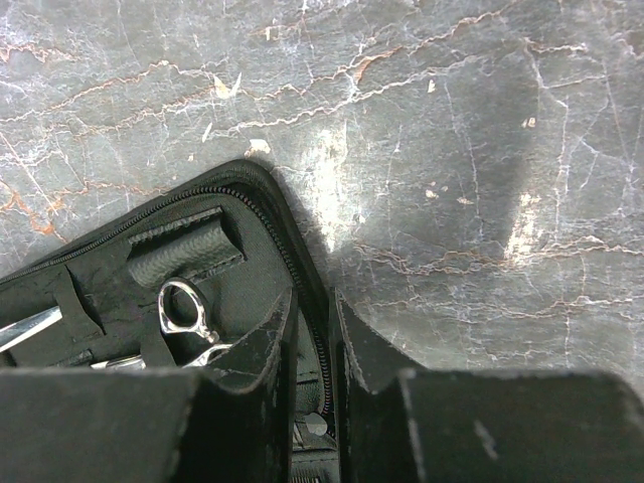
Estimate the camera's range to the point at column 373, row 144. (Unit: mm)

Its depth is about 131 millimetres.

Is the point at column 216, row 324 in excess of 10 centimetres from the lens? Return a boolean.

true

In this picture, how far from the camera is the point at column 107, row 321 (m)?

Its depth is about 0.197 metres.

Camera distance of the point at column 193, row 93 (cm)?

About 14.9 centimetres from the camera.

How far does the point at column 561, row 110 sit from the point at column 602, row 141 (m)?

About 0.014 metres.

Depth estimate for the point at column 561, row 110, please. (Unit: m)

It's roughly 0.109 metres from the lens.

